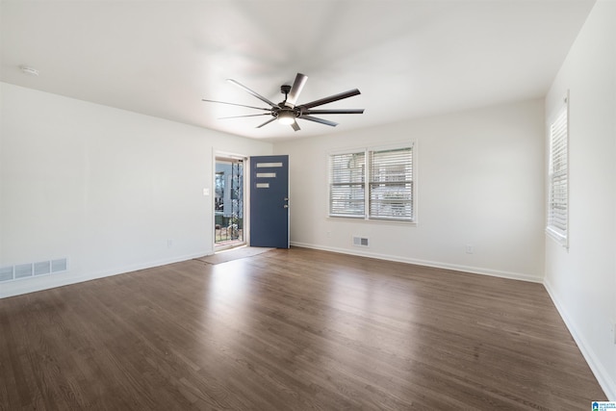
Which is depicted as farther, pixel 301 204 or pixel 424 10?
pixel 301 204

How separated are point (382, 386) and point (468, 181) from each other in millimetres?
3650

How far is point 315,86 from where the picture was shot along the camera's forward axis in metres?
3.13

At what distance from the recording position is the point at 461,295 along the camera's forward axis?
126 inches

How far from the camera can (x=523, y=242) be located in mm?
3756

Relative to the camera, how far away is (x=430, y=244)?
450cm

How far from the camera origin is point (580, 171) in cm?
216

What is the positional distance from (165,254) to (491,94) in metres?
5.87

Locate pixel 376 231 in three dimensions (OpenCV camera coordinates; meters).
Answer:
(1.41, 0.53, 5.11)

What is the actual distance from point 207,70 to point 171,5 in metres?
0.93

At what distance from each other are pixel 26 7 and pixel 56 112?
2133 mm

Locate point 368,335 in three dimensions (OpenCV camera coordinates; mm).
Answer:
(552, 1193, 2291)

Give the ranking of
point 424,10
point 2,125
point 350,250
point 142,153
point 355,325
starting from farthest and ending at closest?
point 350,250 → point 142,153 → point 2,125 → point 355,325 → point 424,10

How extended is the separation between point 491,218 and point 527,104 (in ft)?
5.78

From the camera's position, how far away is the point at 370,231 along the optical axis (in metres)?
5.19

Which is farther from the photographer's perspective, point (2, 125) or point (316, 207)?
point (316, 207)

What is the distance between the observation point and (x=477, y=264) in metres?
4.09

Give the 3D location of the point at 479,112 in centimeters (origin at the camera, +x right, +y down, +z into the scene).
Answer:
(276, -150, 401)

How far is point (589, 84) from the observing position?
1986 mm

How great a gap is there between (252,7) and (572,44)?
2.88m

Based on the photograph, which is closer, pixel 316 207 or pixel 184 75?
pixel 184 75

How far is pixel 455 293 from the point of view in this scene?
3.27m

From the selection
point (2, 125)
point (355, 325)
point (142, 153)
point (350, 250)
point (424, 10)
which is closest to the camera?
point (424, 10)
